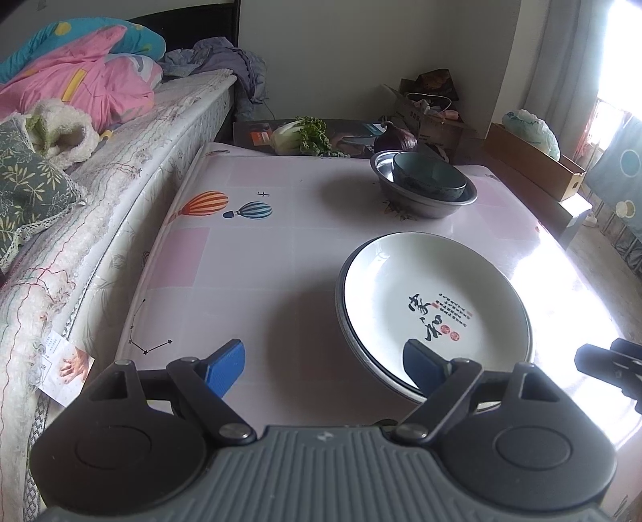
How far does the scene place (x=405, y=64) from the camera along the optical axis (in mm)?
1501

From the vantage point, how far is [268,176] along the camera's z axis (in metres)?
0.448

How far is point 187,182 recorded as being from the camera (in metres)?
0.441

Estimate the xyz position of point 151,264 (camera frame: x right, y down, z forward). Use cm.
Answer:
(-20.2, -1.1, 30.9)

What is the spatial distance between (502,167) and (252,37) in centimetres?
149.0

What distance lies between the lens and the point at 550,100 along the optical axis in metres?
1.021

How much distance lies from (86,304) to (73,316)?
0.028m

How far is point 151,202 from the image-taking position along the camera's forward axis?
48.0 centimetres

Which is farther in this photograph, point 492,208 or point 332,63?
point 332,63

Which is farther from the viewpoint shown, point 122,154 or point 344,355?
point 122,154

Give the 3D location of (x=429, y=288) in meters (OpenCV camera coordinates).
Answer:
(0.106, 0.015, 0.288)

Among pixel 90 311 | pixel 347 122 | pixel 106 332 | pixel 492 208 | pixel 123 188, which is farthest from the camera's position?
pixel 347 122

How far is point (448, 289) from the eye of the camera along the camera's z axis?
29.0 centimetres

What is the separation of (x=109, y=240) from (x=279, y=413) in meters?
0.321

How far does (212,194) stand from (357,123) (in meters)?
0.635

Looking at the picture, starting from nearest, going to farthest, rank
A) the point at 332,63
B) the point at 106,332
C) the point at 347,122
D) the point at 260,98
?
the point at 106,332
the point at 347,122
the point at 260,98
the point at 332,63

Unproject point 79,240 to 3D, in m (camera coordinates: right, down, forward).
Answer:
(-0.261, -0.035, 0.239)

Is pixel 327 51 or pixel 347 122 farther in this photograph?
pixel 327 51

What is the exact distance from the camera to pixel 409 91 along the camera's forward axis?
1582 millimetres

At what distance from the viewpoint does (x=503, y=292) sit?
10.78 inches

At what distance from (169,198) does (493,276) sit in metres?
0.617

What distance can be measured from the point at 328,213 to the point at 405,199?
4.18 inches

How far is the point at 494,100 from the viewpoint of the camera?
1184 mm
